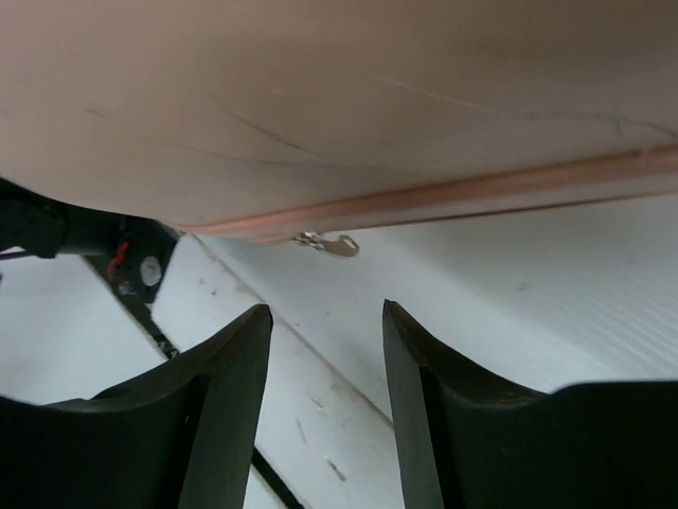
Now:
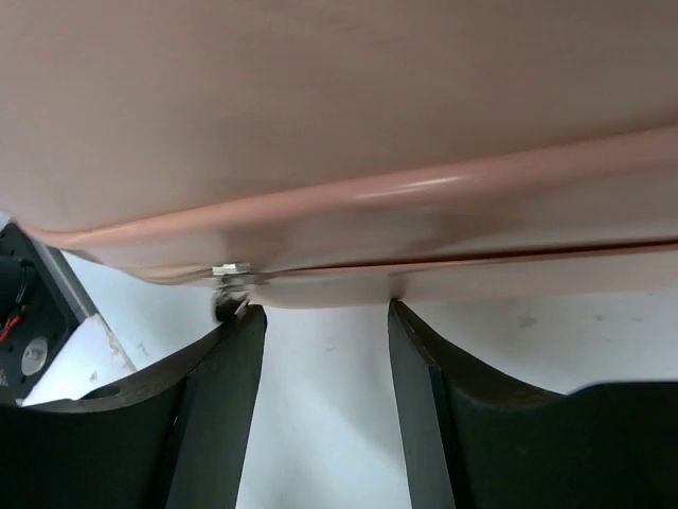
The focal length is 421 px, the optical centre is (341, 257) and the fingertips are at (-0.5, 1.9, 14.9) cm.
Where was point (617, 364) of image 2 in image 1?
[623, 233]
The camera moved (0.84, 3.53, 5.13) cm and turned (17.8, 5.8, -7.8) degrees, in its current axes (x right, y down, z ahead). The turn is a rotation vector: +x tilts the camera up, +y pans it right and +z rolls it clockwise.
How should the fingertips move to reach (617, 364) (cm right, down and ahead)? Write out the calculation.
In image 1: (623, 233)
Lens distortion: small
With the camera's turn undone = (623, 233) rotated by (-17.8, -5.8, 7.8) degrees = (567, 399)
Disparity in x = 567 - 617 = -50 px
Pixels from centre = 567 - 341 = 226 px
Depth = (focal length * move right - pixels from centre * move ahead) / disparity = (421 * 0.84 - 226 * 5.13) / (-50) = (353.64 - 1159.38) / (-50) = -805.74 / (-50) = 16.1 cm
Right of the camera = (x - centre x) * depth / focal length = (617 - 341) * 16.1 / 421 = 10.6 cm
Down from the camera = (y - centre y) * depth / focal length = (364 - 257) * 16.1 / 421 = 4.1 cm
Offset = (right, down, depth) - fingertips = (10.6, 4.1, 16.1) - (-0.5, 1.9, 14.9) = (11.1, 2.2, 1.2) cm
Between the fingers? no
